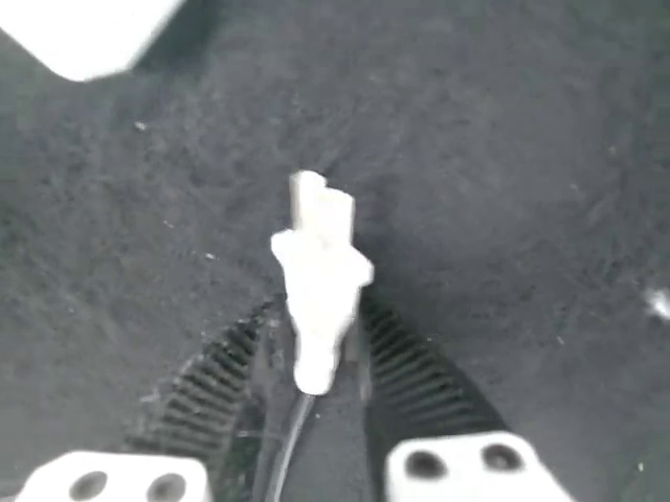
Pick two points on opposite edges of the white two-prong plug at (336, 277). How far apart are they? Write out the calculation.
Real size ≈ 2.1 cm
Edges: (285, 287), (373, 271)
Size in the image = √((373 − 285)² + (287 − 271)²) = 89 px
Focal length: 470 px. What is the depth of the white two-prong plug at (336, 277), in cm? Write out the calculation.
Depth = focal length × real size ÷ size in the image = 470 × 2.1 ÷ 89 = 11.1 cm
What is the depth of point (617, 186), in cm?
10.5
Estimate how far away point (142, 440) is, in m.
0.080
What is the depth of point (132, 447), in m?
0.079
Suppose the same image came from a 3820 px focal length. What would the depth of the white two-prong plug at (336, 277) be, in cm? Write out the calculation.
Depth = focal length × real size ÷ size in the image = 3820 × 2.1 ÷ 89 = 90.1 cm
